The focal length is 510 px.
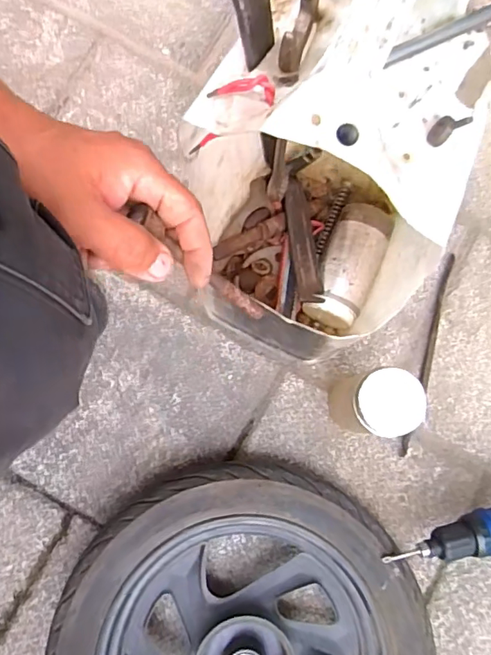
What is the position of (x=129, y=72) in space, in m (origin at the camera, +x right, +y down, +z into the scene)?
(-0.139, -0.306, 0.612)

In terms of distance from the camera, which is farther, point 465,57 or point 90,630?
point 90,630

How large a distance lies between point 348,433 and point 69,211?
1.271 ft

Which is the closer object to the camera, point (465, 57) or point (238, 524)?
point (465, 57)

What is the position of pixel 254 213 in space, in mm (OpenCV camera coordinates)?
(10, -126, 567)

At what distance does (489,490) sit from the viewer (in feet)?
1.794

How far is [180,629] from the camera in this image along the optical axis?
0.527 meters

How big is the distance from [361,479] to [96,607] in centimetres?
29.0

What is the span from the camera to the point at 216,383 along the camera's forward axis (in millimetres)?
562

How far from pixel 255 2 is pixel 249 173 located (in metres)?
0.261

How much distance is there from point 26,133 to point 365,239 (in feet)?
1.129

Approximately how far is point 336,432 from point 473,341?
0.185 meters

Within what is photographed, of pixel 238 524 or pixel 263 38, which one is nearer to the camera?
pixel 263 38

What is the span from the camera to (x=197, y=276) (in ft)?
1.102

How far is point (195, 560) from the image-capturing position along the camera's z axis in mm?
501

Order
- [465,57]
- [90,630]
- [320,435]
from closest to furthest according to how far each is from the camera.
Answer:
[465,57] → [90,630] → [320,435]

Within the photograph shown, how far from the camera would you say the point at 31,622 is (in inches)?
20.47

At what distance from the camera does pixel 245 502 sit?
0.483 metres

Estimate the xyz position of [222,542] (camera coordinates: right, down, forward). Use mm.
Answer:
(-25, 227, 535)

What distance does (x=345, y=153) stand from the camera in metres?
0.279

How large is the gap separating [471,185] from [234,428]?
1.302ft

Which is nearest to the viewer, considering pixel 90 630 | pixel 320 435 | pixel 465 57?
pixel 465 57

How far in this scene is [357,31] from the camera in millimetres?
256
